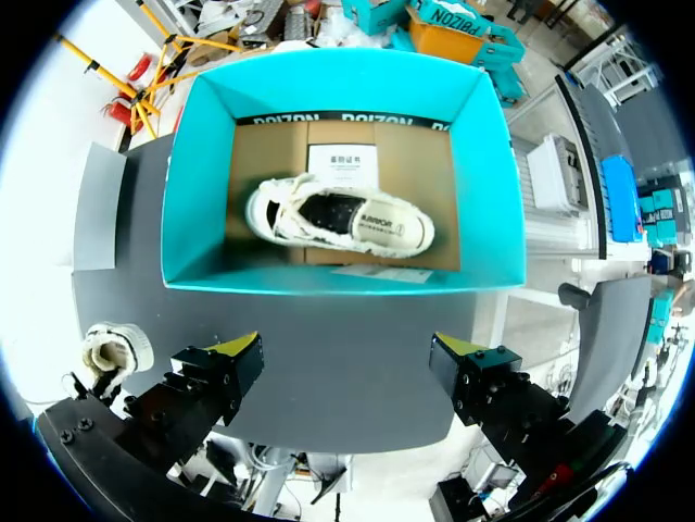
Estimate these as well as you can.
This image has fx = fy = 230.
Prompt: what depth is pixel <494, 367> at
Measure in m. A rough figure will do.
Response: 0.07 metres

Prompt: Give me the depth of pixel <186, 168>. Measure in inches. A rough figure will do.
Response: 9 inches

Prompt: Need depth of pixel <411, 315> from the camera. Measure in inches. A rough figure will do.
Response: 14 inches

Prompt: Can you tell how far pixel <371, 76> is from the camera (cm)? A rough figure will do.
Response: 24 centimetres

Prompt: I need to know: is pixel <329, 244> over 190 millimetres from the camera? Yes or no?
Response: Yes

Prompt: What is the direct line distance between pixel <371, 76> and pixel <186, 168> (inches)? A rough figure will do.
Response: 11 inches

